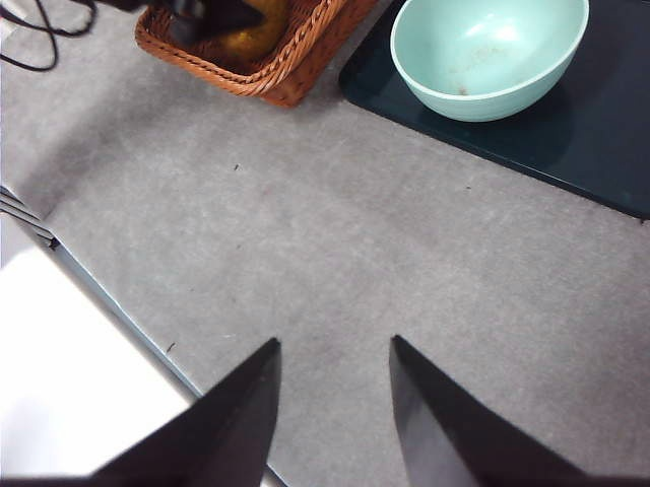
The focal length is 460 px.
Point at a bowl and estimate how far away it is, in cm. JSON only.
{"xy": [488, 52], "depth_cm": 34.8}
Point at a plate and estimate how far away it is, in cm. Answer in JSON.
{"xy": [609, 133], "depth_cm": 29.5}
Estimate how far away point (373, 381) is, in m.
0.289
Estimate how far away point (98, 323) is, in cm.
38.3
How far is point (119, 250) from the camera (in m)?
0.407
